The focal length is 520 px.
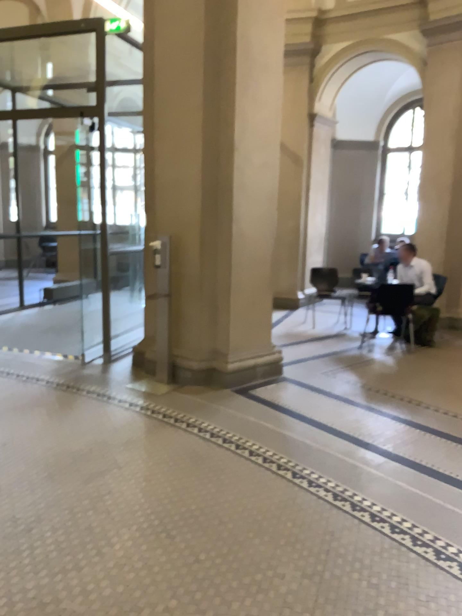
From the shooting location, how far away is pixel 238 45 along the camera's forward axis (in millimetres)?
4262

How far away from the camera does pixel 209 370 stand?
472 cm

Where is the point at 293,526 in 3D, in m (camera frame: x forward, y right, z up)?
(2.58, 0.31, -1.10)

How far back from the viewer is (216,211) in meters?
4.54

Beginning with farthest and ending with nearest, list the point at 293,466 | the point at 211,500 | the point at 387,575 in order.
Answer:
the point at 293,466, the point at 211,500, the point at 387,575

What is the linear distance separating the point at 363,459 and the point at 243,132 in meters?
2.81

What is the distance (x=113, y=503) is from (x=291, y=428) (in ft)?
4.89

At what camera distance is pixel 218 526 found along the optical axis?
8.40ft

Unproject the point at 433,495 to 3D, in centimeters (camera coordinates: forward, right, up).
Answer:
(291, 113, -106)

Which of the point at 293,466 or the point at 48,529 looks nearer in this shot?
the point at 48,529

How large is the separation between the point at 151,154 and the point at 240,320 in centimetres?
173

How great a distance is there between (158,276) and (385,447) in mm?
2481

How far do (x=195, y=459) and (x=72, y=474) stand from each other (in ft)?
2.41

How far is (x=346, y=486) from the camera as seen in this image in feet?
9.80

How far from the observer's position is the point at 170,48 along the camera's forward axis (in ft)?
14.6

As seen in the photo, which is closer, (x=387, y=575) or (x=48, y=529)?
(x=387, y=575)

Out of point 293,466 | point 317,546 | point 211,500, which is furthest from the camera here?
point 293,466

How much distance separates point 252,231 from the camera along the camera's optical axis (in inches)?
183

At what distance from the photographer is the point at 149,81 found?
463cm

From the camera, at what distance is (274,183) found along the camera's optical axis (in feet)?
15.6

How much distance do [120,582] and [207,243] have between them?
9.78 ft

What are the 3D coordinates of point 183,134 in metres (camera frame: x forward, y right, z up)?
(4.51, -0.43, 1.49)

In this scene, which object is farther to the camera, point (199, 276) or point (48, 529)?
point (199, 276)
